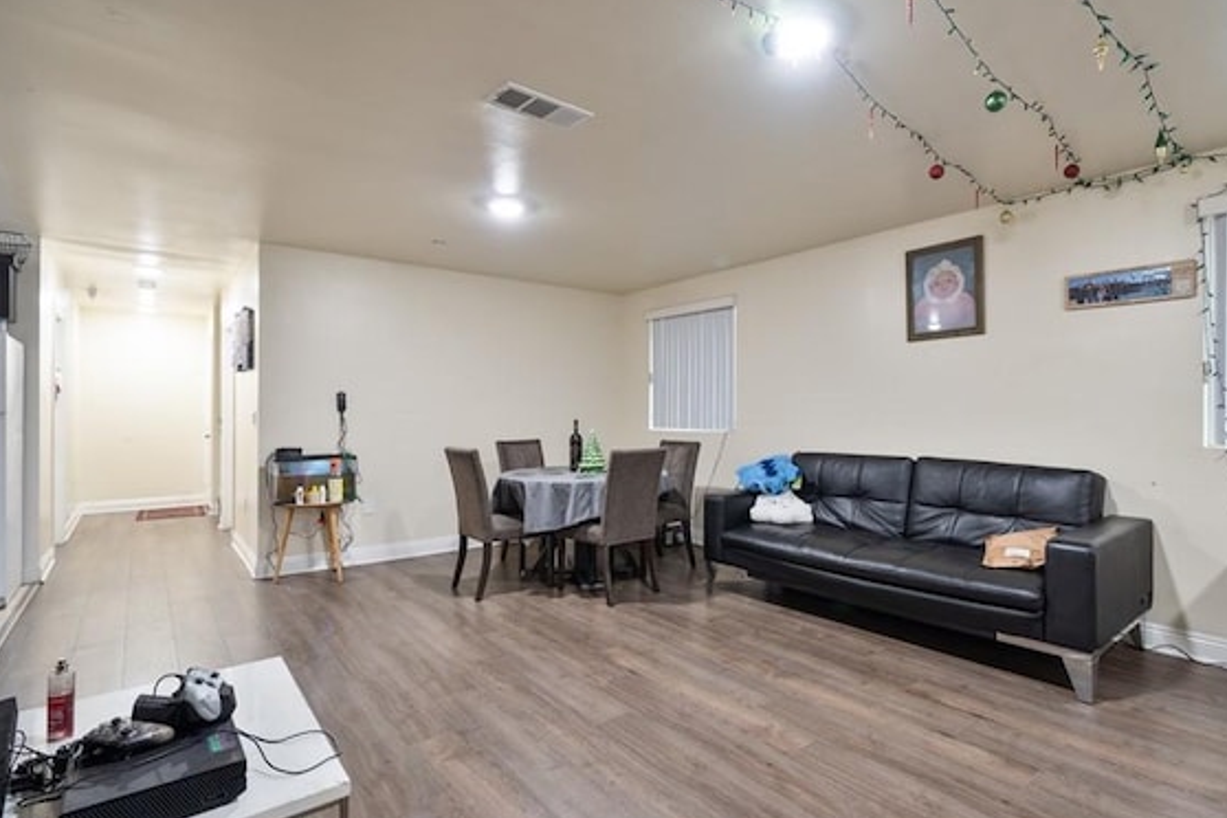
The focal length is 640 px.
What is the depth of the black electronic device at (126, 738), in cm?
134.3
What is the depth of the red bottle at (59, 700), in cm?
151.9
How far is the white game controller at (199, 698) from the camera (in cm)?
145.9
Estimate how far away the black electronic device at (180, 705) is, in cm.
144.9
